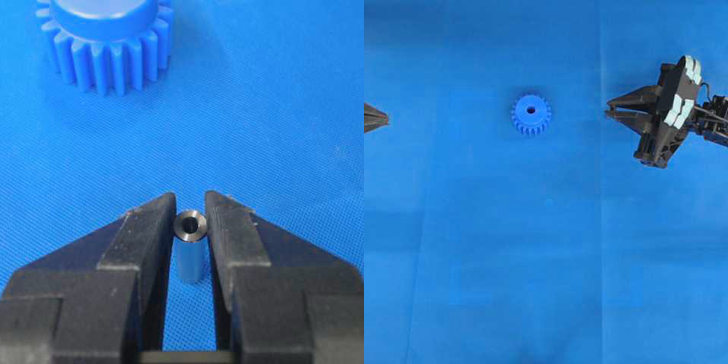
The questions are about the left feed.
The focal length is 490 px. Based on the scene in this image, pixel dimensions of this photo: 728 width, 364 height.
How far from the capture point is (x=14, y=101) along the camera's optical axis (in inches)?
9.58

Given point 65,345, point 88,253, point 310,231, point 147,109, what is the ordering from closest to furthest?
point 65,345 < point 88,253 < point 310,231 < point 147,109

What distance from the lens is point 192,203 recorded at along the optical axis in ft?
0.724

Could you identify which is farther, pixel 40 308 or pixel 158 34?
pixel 158 34

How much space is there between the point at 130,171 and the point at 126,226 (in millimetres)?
114

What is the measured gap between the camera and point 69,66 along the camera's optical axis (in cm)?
23.9

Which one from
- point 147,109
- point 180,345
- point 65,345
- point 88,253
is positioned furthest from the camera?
point 147,109

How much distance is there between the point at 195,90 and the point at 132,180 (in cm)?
6.1

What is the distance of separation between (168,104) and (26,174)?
77 millimetres

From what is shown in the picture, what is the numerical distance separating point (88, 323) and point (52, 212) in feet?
0.485

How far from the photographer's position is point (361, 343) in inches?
2.72

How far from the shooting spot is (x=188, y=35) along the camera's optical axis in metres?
0.272

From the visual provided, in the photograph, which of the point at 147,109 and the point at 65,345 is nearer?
the point at 65,345

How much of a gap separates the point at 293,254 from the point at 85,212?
0.451 feet

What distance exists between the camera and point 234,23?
279mm

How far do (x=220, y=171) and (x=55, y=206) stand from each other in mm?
76

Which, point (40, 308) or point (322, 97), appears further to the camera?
point (322, 97)

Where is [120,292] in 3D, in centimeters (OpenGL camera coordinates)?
(-1.0, -1.8, -8.0)

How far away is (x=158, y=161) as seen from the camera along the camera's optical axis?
23.1 cm

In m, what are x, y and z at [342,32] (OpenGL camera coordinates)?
(0.092, 0.085, -0.279)

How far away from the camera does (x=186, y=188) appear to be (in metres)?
0.225

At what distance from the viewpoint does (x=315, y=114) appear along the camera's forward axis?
249mm

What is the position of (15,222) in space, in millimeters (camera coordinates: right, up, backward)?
(-71, -17, -212)
